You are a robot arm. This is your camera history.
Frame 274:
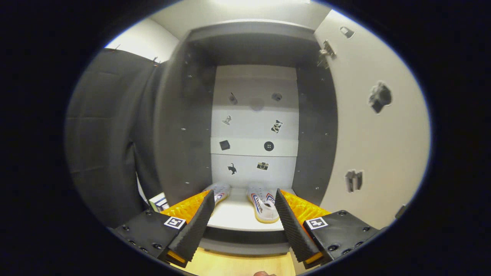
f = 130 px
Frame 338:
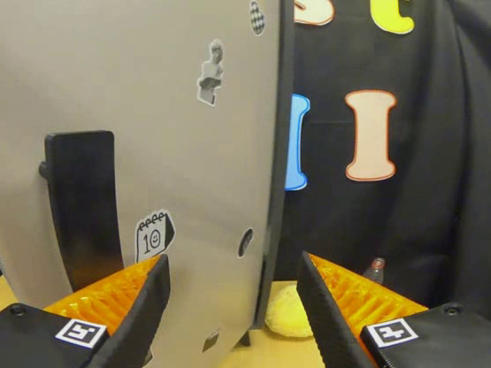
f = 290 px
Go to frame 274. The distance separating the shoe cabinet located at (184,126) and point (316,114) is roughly 34.9 cm.
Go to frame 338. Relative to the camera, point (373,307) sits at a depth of 9.4 cm.
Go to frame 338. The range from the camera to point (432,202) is 71.5 cm.
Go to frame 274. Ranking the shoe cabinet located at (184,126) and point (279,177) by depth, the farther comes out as point (279,177).
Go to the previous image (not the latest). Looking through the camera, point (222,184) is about 45.5 cm away.
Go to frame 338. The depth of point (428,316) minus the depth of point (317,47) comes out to -54.5 cm.
